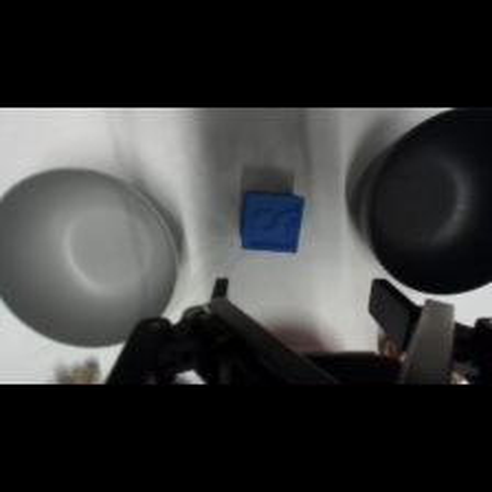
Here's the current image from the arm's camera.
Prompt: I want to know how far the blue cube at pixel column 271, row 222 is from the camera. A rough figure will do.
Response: 26 cm

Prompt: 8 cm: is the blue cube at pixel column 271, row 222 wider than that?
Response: no

